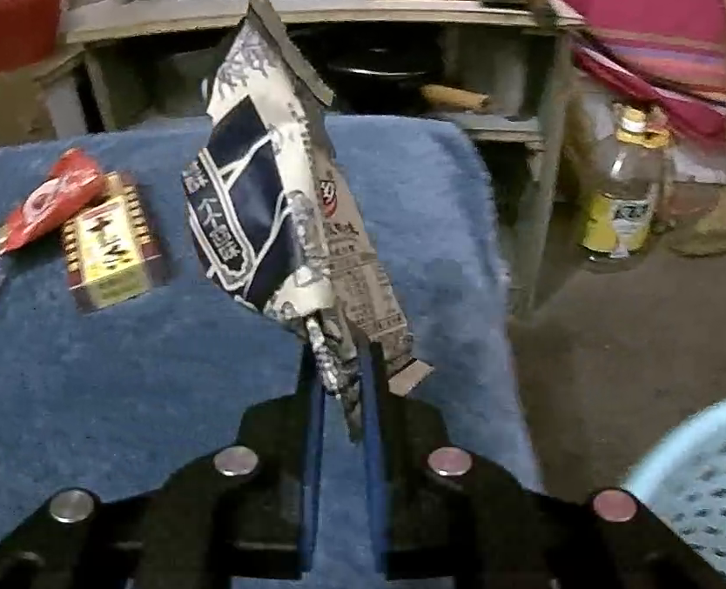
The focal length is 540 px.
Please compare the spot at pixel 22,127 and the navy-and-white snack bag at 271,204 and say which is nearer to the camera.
The navy-and-white snack bag at 271,204
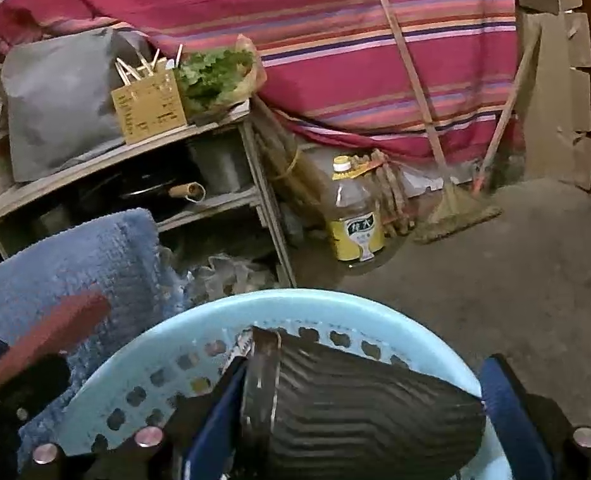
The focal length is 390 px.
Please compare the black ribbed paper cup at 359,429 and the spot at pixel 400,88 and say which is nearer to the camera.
The black ribbed paper cup at 359,429
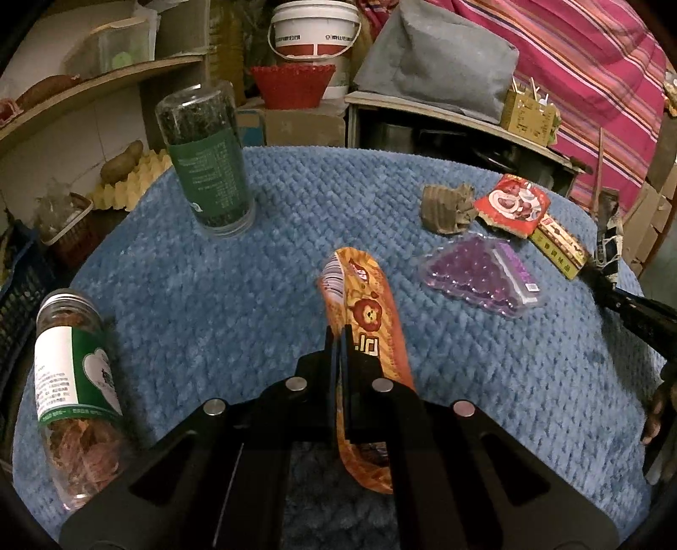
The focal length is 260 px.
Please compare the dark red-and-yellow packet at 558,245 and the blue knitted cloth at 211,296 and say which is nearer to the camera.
The blue knitted cloth
